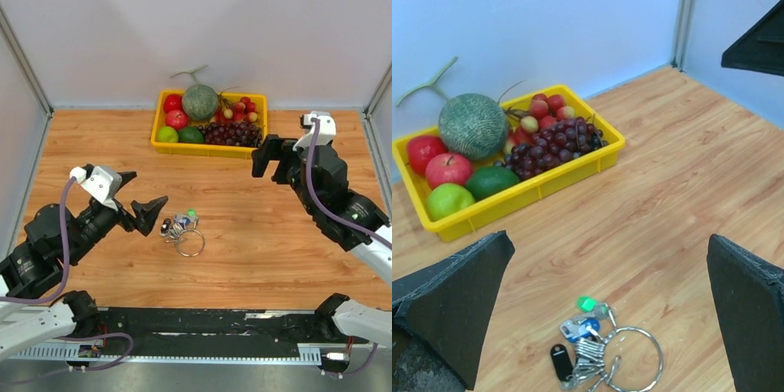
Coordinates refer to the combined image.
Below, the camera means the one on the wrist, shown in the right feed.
Is the blue-headed key near [579, 330] leftwards compared to the claw?
a) No b) Yes
b
The blue-headed key near [579, 330]: still ahead of the fingertips after they advance 5 centimeters in the direction they face?
a) Yes b) No
a
